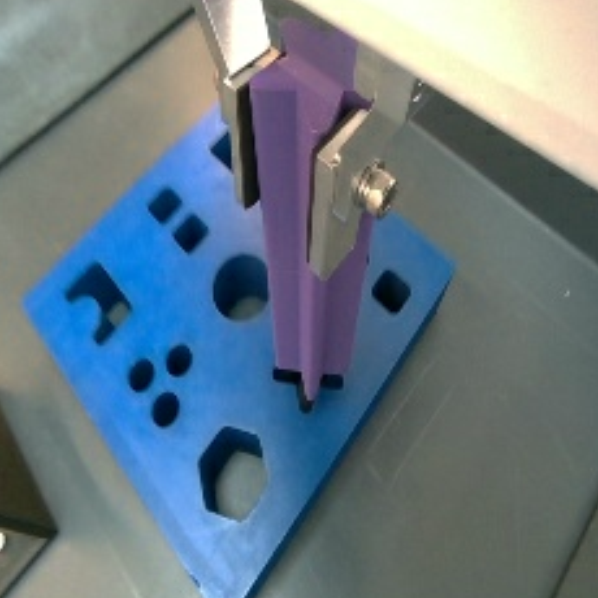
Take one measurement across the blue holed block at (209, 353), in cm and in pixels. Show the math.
Physical span ≈ 23.4 cm
Opposite edges: (63, 259), (349, 444)
Span in pixels = √((349 − 63)² + (444 − 259)²) = 341 px
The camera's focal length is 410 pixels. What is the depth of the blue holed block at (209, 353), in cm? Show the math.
Distance = focal length × physical span ÷ span in pixels = 410 × 23.4 ÷ 341 = 28.1 cm
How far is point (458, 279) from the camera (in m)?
0.335
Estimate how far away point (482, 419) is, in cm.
29.2
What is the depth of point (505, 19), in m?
0.064
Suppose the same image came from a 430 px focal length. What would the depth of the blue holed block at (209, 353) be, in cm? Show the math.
Distance = focal length × physical span ÷ span in pixels = 430 × 23.4 ÷ 341 = 29.5 cm
